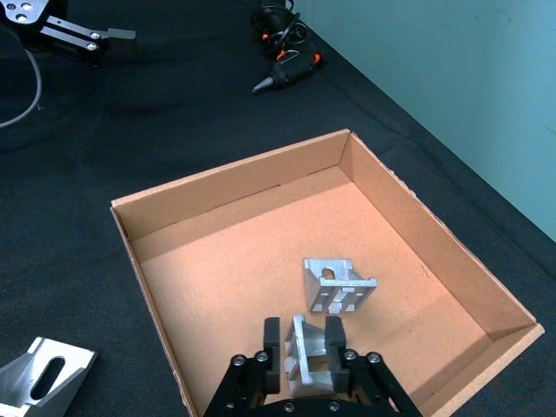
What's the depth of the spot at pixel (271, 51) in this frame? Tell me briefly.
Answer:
Approximately 42.3 centimeters.
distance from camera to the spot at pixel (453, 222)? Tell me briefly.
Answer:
Somewhere near 30.2 centimeters.
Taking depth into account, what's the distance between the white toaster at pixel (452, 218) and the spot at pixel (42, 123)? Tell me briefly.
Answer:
I can't find the white toaster in this picture.
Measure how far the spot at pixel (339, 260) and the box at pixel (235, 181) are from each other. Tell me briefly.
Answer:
Around 9.9 centimeters.
